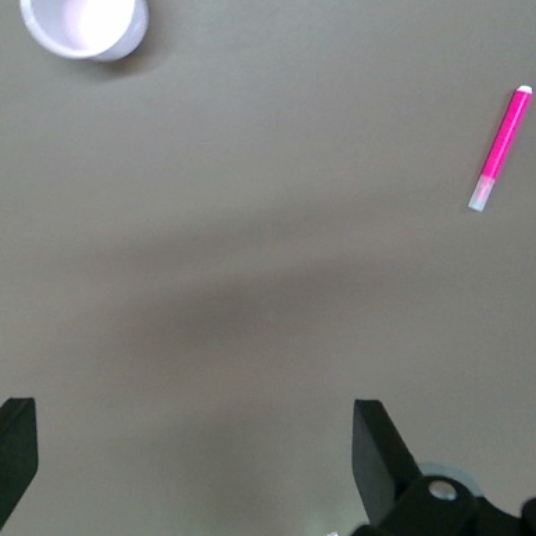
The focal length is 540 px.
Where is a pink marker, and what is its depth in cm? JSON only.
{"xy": [521, 99], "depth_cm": 52.6}
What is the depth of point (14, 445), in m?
0.135
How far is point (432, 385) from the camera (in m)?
0.597
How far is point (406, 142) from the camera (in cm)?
54.0
